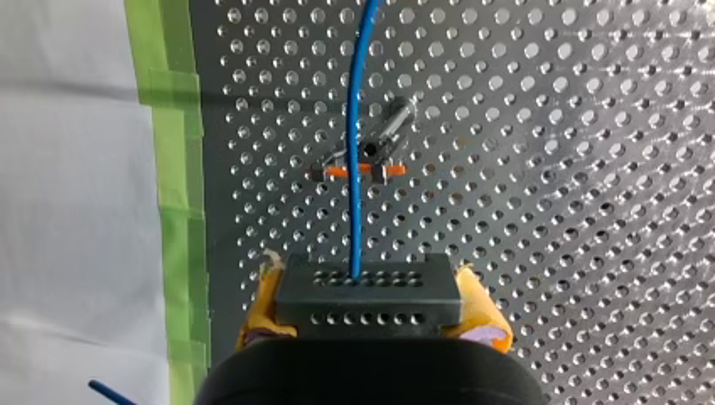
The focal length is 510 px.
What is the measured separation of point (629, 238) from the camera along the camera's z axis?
35.2cm

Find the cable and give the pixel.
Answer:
(354, 127)

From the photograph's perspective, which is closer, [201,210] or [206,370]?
[201,210]

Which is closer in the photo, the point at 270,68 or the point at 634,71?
the point at 634,71

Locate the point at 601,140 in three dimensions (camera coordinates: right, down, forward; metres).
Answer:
(0.157, -0.049, 0.332)

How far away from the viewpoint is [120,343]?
48.7 cm

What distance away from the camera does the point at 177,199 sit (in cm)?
41.4

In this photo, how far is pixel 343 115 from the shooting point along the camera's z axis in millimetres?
361

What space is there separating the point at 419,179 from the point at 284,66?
125 mm

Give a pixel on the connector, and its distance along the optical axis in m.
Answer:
(368, 286), 0.116 m

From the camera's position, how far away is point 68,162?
0.43 metres

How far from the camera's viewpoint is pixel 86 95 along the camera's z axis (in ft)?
1.32

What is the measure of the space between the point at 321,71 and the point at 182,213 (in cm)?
16.6

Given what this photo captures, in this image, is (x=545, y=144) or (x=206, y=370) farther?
(x=206, y=370)

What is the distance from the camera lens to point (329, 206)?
0.39m

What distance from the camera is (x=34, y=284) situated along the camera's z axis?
498 millimetres

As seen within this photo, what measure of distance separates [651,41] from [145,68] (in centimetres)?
34.3

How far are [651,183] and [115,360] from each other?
1.593ft

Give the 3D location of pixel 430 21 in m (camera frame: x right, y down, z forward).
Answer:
(0.046, -0.126, 0.328)
